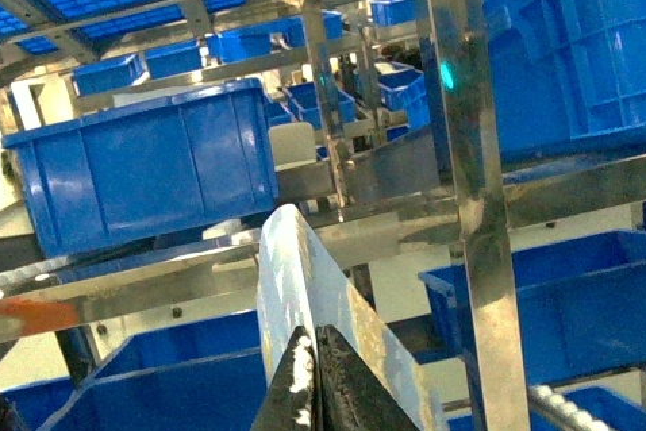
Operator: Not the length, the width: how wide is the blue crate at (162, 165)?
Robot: 17.3 cm.
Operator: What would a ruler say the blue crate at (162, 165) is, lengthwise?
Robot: 33.7 cm.
